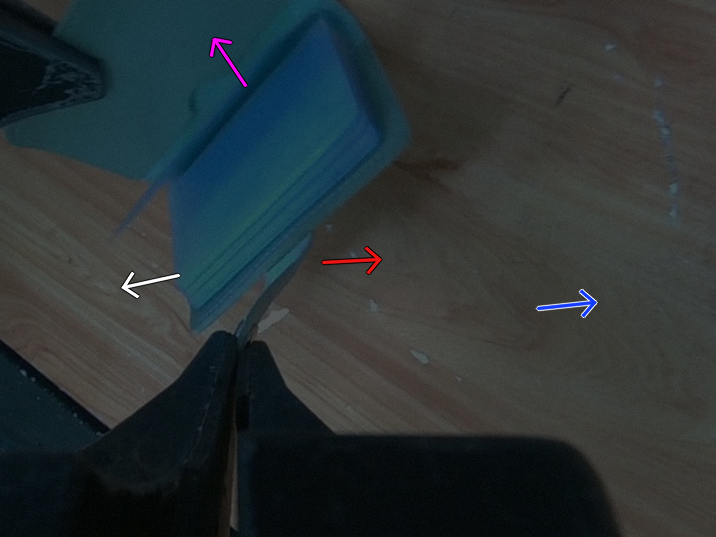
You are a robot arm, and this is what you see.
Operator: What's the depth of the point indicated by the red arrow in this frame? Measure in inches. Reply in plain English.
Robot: Roughly 9.0 in.
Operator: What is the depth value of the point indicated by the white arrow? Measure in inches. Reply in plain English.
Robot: Approximately 11.1 in.
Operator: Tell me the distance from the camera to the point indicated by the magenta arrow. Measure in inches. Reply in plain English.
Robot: Looks like 7.6 in.
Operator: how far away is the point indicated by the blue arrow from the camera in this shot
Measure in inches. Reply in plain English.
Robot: Estimated at 8.1 in.
